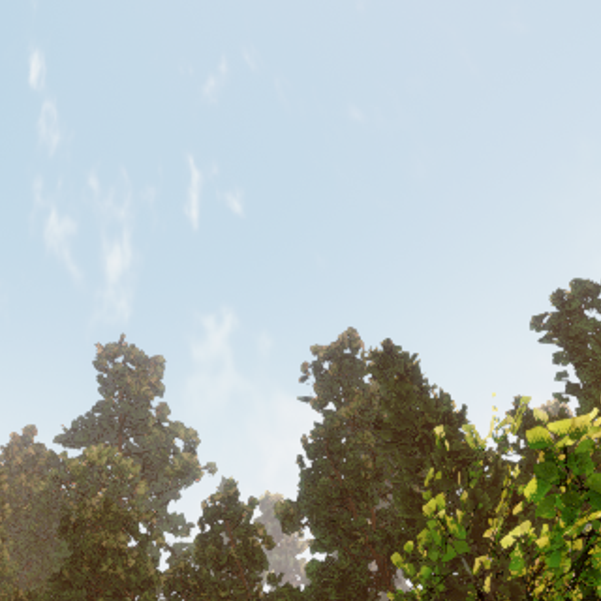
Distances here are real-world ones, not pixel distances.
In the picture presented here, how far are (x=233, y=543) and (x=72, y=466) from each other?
17882mm

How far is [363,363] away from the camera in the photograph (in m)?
60.7

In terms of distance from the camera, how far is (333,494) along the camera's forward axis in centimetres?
4472

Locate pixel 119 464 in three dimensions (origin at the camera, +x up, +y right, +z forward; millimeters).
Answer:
(-17285, -18813, 58883)

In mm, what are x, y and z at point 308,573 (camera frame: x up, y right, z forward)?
(-18179, 390, 39010)

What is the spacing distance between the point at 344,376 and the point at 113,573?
104 feet

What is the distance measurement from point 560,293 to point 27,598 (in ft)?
143

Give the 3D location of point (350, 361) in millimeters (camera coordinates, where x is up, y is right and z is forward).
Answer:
(-6452, 4498, 60957)

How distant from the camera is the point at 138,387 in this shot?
6981cm

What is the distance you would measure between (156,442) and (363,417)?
84.2 feet

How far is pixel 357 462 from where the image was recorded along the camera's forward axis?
156ft

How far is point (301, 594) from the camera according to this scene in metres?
41.8

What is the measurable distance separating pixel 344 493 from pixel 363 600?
743cm

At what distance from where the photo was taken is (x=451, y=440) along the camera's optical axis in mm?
40831

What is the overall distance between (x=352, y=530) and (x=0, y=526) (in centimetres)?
3189

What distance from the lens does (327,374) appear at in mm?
62673

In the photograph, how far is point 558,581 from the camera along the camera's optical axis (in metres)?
8.70

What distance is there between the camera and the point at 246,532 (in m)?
47.4
